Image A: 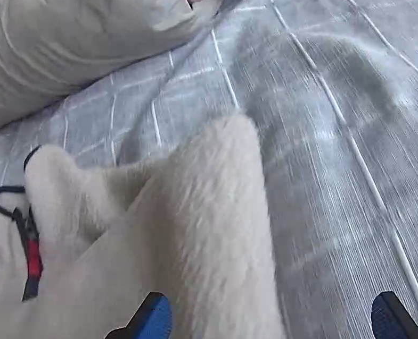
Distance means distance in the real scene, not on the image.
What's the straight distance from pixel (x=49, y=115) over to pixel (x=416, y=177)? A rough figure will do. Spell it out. Forty-two centimetres
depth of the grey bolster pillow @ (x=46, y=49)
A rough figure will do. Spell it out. Thirty centimetres
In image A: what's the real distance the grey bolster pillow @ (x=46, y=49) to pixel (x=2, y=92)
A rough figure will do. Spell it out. Eleven centimetres
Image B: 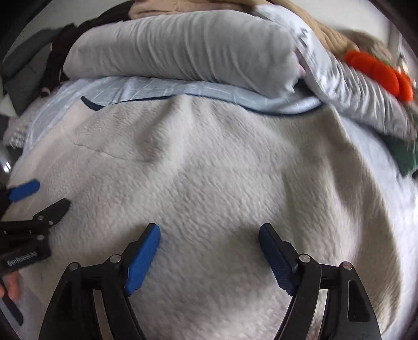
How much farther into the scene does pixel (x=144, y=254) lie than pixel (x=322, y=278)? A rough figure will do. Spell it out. Three centimetres
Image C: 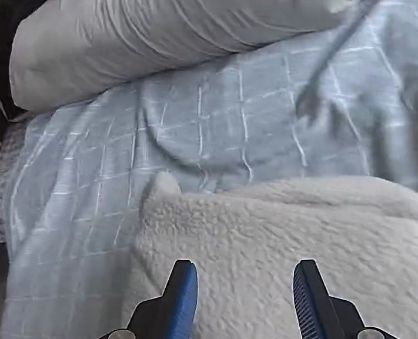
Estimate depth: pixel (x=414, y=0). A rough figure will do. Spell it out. Forty-one centimetres
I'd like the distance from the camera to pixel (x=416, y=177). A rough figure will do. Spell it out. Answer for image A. Fourteen centimetres
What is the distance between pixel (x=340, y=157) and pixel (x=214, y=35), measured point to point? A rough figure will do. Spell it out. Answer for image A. Twenty-one centimetres
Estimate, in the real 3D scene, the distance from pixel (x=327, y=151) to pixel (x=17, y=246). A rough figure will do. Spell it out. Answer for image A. Thirty-one centimetres
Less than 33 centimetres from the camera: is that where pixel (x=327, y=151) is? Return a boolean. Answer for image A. True
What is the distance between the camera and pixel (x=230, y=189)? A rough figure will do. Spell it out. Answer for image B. Fourteen centimetres
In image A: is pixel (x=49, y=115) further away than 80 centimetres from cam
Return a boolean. False
